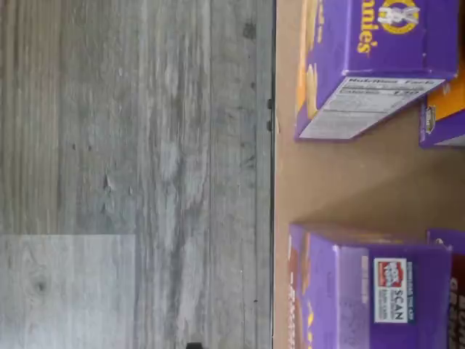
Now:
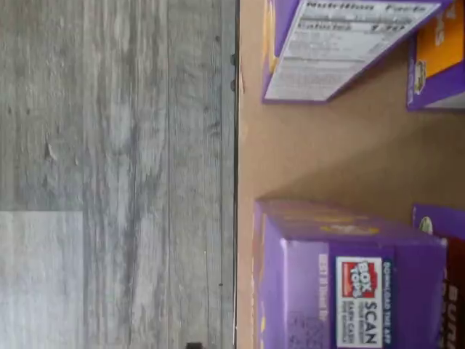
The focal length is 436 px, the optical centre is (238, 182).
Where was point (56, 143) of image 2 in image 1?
[113, 175]
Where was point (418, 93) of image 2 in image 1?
[429, 133]
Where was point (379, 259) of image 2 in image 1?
[404, 259]
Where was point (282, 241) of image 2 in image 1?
[334, 246]
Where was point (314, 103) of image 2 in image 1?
[340, 141]
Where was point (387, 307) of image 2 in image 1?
[410, 293]
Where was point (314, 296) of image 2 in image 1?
[358, 286]
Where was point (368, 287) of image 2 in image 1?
[397, 279]
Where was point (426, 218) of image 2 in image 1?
[439, 239]
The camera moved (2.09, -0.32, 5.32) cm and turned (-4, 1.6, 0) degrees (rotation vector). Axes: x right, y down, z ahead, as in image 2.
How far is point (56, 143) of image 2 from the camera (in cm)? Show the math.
Match in image 1: (113, 175)
Lens distortion: small
Corrected for the turn = (113, 175) rotated by (4, -1.6, 0) degrees = (99, 144)
Shift in x = 99 - 56 = 43 px
Pixels from centre = 99 - 238 = -139 px
Depth = (focal length × move right - pixels from centre × move ahead) / shift = (436 × 2.09 - (-139) × 5.32) / 43 = (911.24 - (-739.48)) / 43 = 1650.72 / 43 = 38.4 cm
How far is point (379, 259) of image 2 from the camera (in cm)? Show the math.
Match in image 1: (404, 259)
Lens distortion: small
Corrected for the turn = (404, 259) rotated by (4, -1.6, 0) degrees = (389, 227)
Shift in y = 227 - 259 = -32 px
Pixels from centre = 227 - 182 = 45 px
Depth = (focal length × move down - pixels from centre × move ahead) / shift = (436 × (-0.32) - 45 × 5.32) / (-32) = (-139.52 - 239.4) / (-32) = -378.92 / (-32) = 11.8 cm
